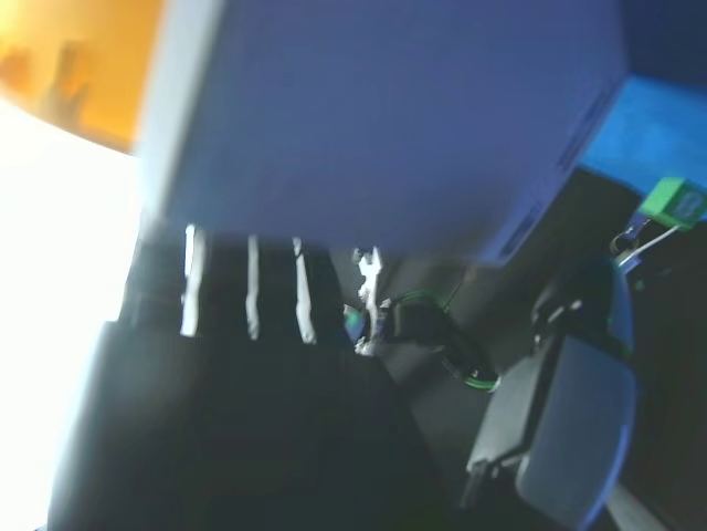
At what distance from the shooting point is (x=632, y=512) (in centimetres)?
48.0
